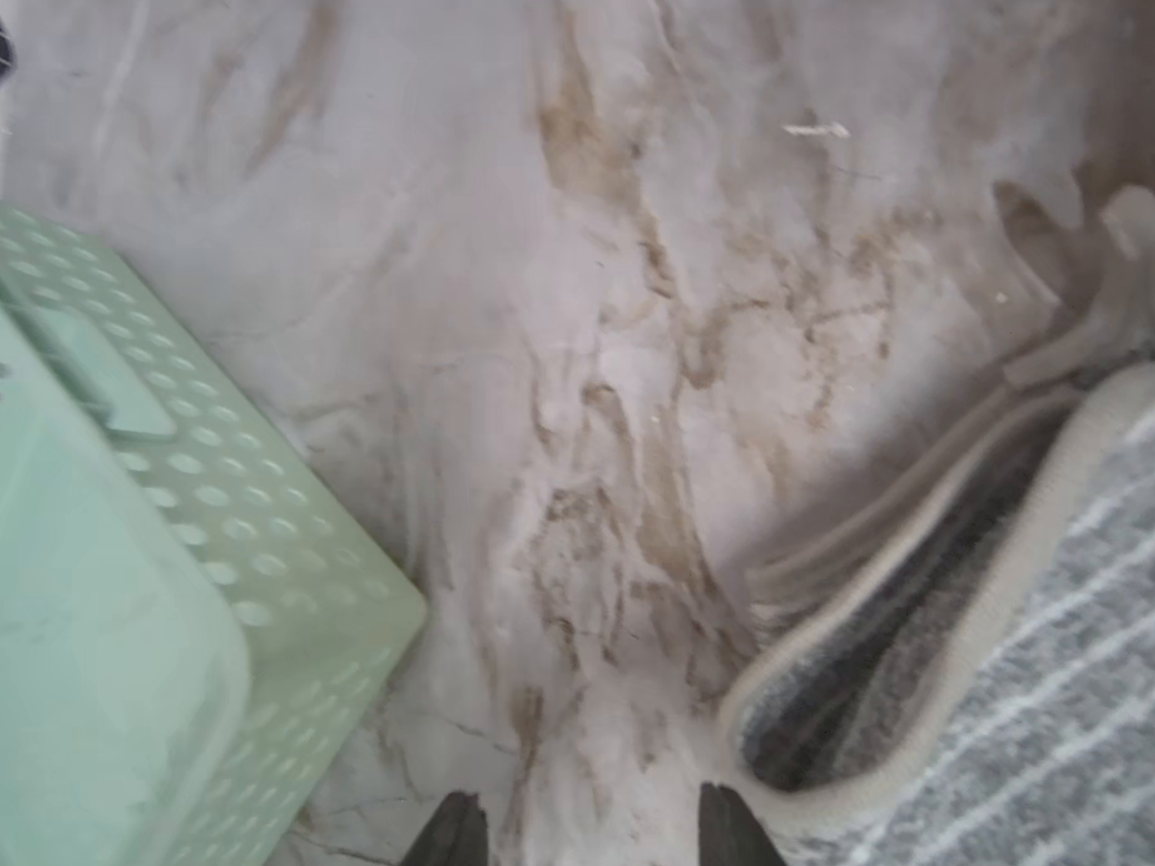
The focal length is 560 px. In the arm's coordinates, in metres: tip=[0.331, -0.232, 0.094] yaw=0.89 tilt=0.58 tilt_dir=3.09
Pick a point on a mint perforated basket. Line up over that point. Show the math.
Mint perforated basket: pixel (113, 628)
Going straight down, the gripper lands at: (690, 674)
Offset right in the image: about -0.269 m
Offset up in the image: about -0.006 m (as if seen from straight overhead; perspective puts the point's pixel above the landing spot)
Image right, in the arm's axes = (cos(yaw), sin(yaw)) = (cos(0.89), sin(0.89)) = (0.629, 0.777)
Image up, in the arm's axes = (-sin(yaw), cos(yaw)) = (-0.777, 0.629)
Move = offset right * image right + offset up * image up = -0.269 * (0.629, 0.777) + (-0.006) * (-0.777, 0.629) = (-0.165, -0.213) m
Target = tip + move = (0.331, -0.232) + (-0.165, -0.213) = (0.166, -0.445) m
Length of the move = sqrt((-0.165)^2 + (-0.213)^2) = 0.269 m
Lined up already (within 0.02 m)? 0.269 >= 0.02, so no
